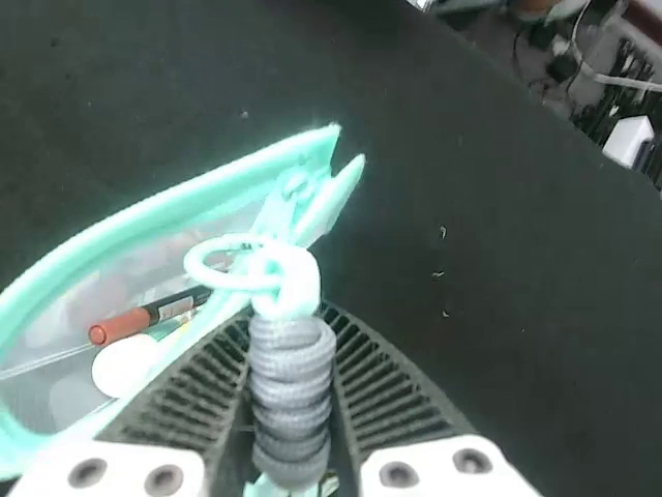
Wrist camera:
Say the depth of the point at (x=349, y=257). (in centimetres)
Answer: The camera is 34.8 cm from the point at (x=349, y=257).
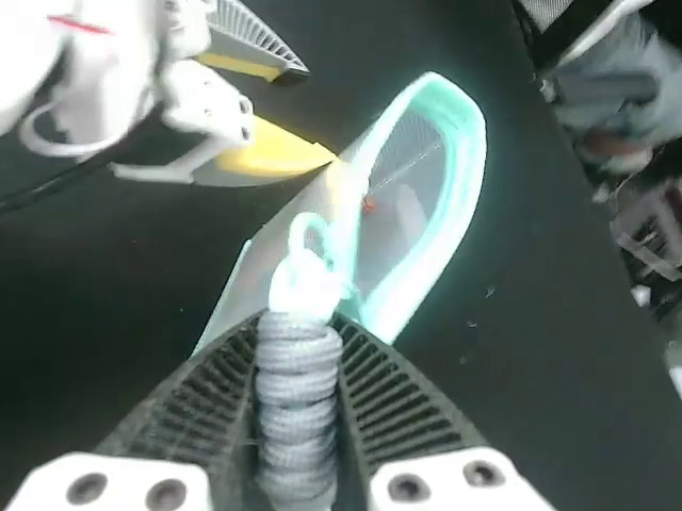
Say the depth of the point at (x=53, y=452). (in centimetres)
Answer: The camera is 28.2 cm from the point at (x=53, y=452).
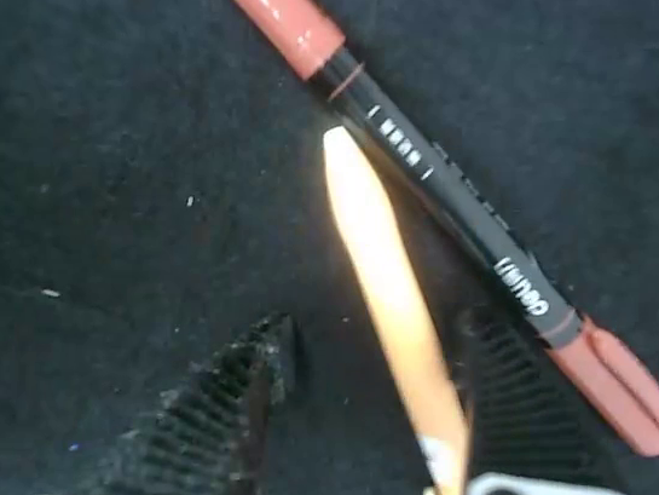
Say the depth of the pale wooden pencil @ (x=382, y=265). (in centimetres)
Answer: The camera is 11.0 cm from the pale wooden pencil @ (x=382, y=265).
